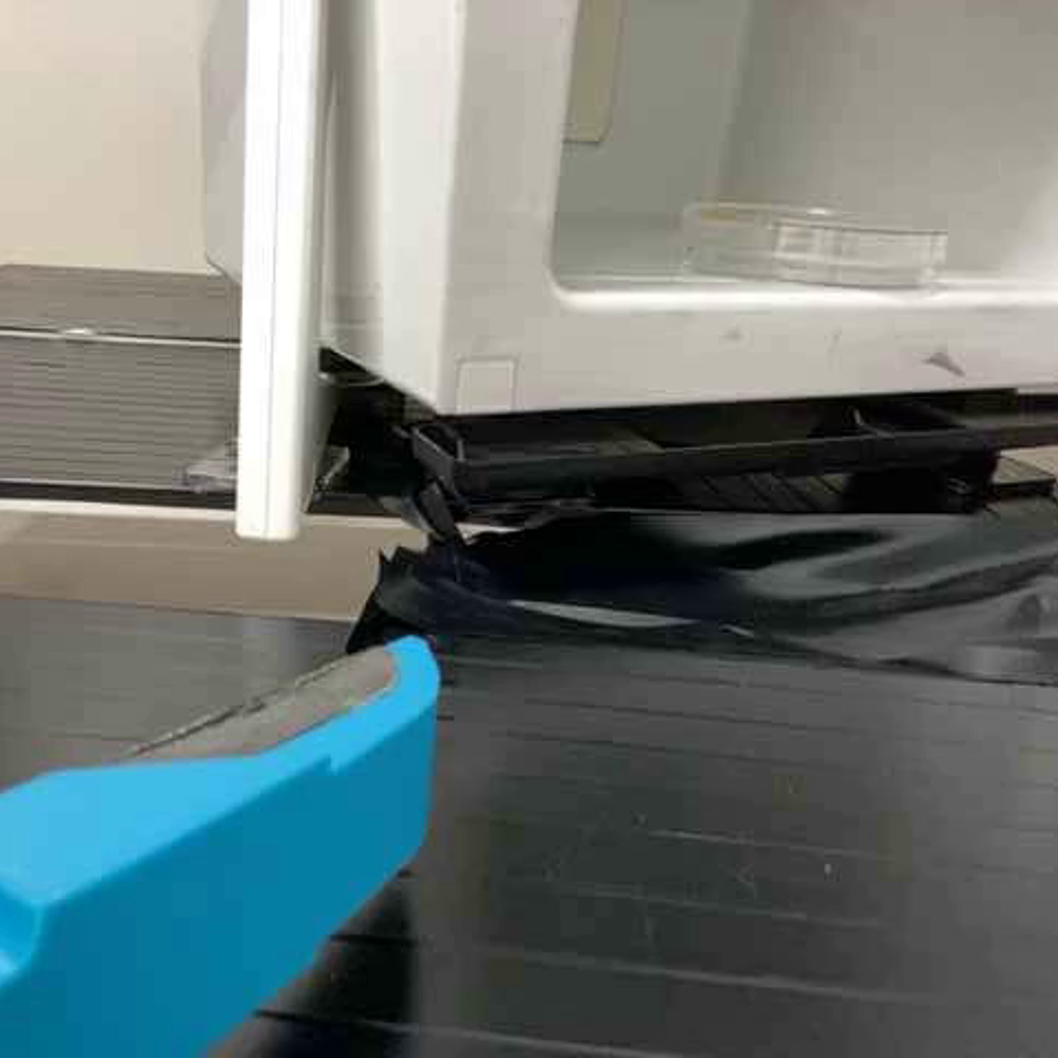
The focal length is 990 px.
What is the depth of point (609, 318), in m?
0.300
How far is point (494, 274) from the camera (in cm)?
28.1
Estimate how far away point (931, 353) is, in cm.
35.8
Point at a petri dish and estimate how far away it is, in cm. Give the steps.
Pixel: (799, 243)
Edge pixels: (684, 235), (943, 255)
Size in pixels = sqrt((943 - 684)^2 + (255 - 235)^2) = 260 px
True size: about 9.1 cm
Distance from the camera = focal length * true size / size in pixels = 990 * 9.1 / 260 = 34.6 cm
